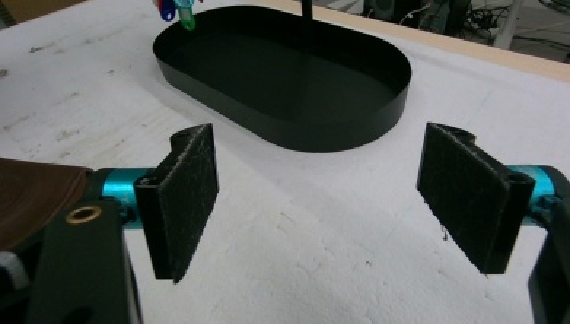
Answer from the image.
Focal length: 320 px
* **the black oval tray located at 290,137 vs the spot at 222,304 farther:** black oval tray located at 290,137
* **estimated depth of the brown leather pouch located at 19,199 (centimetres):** 20.8
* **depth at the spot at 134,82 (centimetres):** 36.0
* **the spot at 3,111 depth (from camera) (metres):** 0.347
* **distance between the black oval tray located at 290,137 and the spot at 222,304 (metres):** 0.126
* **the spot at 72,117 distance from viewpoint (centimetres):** 32.3
